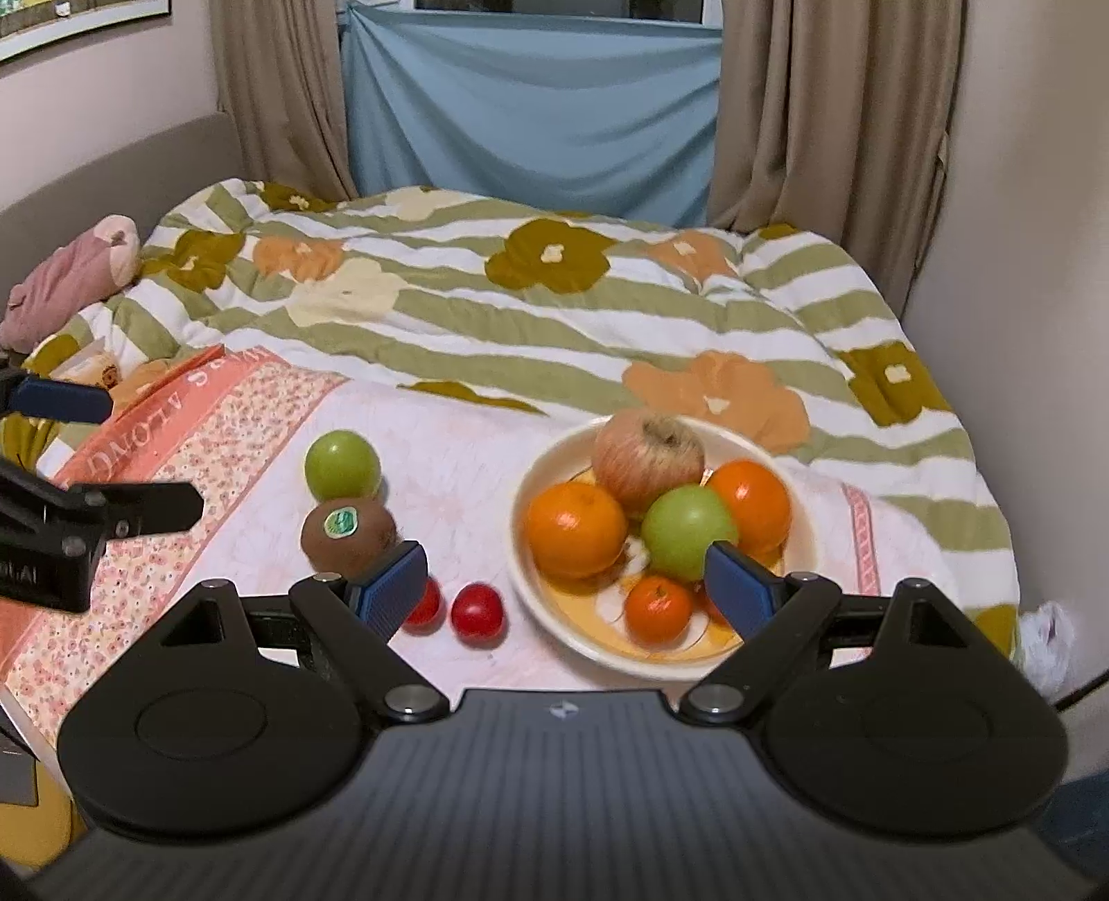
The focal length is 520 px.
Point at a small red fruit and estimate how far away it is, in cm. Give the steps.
Location: (475, 611)
Endpoints: (450, 613), (504, 613)
Size in the image = 504 - 450 = 54 px
Actual size: about 2.9 cm
Distance = focal length * actual size / size in the image = 520 * 2.9 / 54 = 27.9 cm
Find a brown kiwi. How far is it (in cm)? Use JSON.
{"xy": [344, 533], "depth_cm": 27.9}
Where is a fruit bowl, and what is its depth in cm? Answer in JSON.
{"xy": [579, 614], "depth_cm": 28.1}
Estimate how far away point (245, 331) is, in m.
0.850
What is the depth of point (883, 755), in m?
0.041
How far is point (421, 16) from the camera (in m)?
1.116
